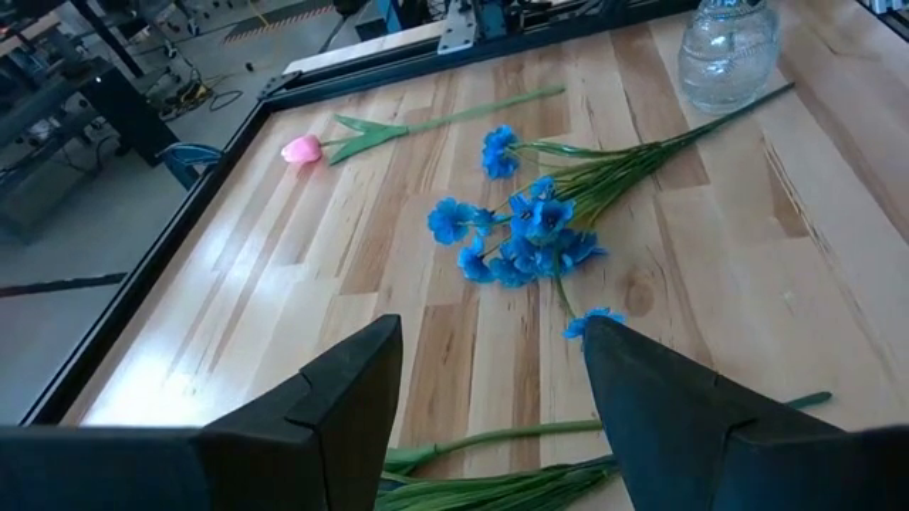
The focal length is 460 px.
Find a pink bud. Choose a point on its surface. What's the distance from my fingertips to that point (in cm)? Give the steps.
Where the fingertips would meet: at (500, 340), depth ≈ 11.0 cm
Pink bud: at (301, 151), depth ≈ 55.1 cm
Ahead = object depth − fingertip depth = 55.1 − 11.0 = 44.1 cm
Right of the fingertips ≈ -19.7 cm
Down from the fingertips ≈ -15.0 cm
Total distance = √(ahead² + right² + down²) = √(44.1² + (-19.7)² + (-15.0)²) = 50.6 cm
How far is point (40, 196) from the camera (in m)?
3.319
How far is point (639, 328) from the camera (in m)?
0.290
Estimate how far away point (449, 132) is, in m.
0.517
